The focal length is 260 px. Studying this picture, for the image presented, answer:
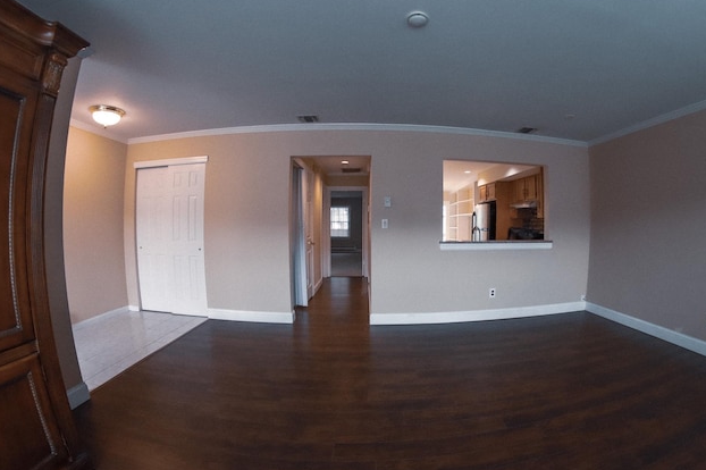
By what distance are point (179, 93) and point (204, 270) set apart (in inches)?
78.7

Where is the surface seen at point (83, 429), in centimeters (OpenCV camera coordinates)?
(-159, 115, 151)

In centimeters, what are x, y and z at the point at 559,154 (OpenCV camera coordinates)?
(272, -106, 345)

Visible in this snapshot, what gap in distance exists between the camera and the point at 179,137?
3216 mm

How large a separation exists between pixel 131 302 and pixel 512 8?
16.3 feet

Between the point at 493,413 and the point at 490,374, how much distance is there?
496 millimetres

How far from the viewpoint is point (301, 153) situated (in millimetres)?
3051

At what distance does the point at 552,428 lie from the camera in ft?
5.04

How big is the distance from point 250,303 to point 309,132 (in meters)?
2.21

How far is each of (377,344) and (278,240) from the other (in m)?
1.64

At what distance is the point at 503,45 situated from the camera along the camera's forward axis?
1.67 metres

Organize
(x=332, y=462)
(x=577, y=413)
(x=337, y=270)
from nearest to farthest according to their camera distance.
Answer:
(x=332, y=462) → (x=577, y=413) → (x=337, y=270)

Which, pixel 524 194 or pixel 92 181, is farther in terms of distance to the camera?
pixel 524 194

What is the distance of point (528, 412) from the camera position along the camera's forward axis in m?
1.66

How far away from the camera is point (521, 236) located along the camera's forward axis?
446 cm

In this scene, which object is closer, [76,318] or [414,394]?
[414,394]

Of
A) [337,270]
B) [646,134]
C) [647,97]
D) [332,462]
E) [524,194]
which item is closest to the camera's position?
[332,462]

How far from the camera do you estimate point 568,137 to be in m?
3.37

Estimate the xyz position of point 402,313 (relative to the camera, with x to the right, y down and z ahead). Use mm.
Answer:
(596, 953, 3143)

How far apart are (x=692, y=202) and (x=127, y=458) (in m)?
4.88

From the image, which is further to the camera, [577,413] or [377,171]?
[377,171]

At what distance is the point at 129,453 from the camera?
135 cm

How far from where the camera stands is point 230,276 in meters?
3.20
